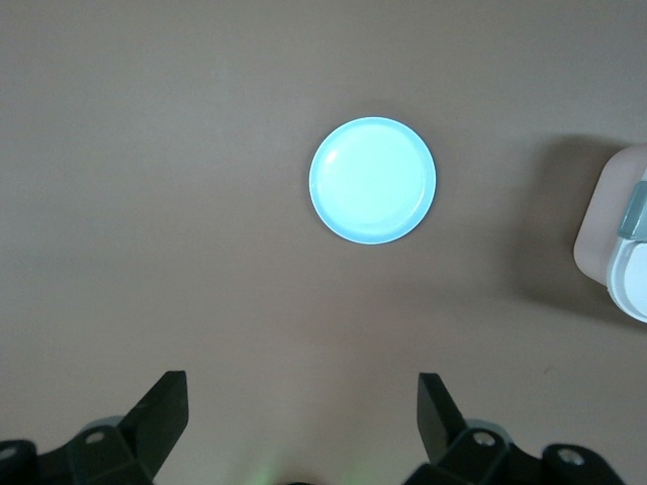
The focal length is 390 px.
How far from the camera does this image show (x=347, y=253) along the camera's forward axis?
24.39 inches

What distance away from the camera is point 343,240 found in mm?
617

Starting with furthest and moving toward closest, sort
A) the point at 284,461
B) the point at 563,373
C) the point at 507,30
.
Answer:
1. the point at 284,461
2. the point at 563,373
3. the point at 507,30

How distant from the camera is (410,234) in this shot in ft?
1.986

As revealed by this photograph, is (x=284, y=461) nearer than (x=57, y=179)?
No

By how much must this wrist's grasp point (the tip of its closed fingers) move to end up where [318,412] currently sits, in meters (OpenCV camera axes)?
(-0.003, 0.224, 0.509)

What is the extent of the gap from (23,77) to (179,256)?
37.1 centimetres

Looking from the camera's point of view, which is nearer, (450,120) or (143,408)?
(143,408)

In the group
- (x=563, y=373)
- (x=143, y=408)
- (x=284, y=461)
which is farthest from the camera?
(x=284, y=461)

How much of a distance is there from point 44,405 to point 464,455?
34.17 inches

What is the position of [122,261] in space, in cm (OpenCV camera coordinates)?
(-34.3, 2.4, 65.6)

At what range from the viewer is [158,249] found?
2.120 ft

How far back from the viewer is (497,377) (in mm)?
633

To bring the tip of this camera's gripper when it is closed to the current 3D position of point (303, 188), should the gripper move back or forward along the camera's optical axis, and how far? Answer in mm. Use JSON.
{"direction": "forward", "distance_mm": 443}

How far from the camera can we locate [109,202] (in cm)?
64.0

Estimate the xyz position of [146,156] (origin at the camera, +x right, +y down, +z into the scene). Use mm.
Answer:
(-288, -145, 621)

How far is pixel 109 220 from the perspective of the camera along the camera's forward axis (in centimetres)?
64.5

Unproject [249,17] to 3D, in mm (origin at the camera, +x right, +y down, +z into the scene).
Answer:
(-114, -337, 571)

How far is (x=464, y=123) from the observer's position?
570mm

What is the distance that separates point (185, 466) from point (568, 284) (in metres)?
0.732

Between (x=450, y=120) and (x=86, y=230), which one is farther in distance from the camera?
(x=86, y=230)

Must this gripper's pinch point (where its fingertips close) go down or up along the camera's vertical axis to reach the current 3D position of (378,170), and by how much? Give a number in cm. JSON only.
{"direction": "up", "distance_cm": 17.6}

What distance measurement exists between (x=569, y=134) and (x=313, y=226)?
396 millimetres

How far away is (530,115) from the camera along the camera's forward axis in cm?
56.0

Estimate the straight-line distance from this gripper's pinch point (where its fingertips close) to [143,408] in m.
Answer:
0.065

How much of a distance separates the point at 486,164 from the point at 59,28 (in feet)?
2.238

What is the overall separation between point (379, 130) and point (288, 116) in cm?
13.9
